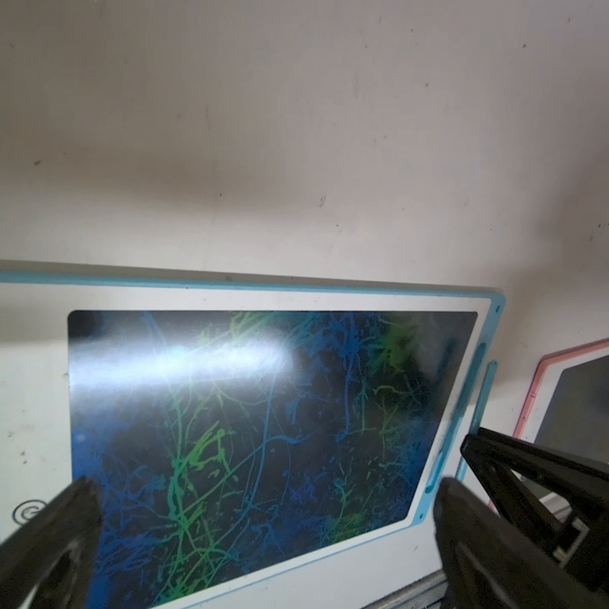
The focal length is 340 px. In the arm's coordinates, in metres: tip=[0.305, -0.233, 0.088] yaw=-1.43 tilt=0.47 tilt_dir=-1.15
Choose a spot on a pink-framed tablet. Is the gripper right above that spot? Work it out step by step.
Pink-framed tablet: at (585, 415)
Where the gripper would land: (197, 369)
Gap right in the image ≈ 0.403 m
Gap up in the image ≈ -0.146 m
Image right, in the arm's axes = (cos(yaw), sin(yaw)) = (cos(-1.43), sin(-1.43)) = (0.140, -0.990)
Image up, in the arm's axes = (-sin(yaw), cos(yaw)) = (0.990, 0.140)
Move = gap right × image right + gap up × image up = 0.403 × (0.140, -0.990) + (-0.146) × (0.990, 0.140) = (-0.088, -0.419) m
Target = tip + move = (0.305, -0.233) + (-0.088, -0.419) = (0.217, -0.652) m
Length of the move = √((-0.088)² + (-0.419)²) = 0.428 m
Lined up (within 0.02 m)? 0.428 ≥ 0.02, so no
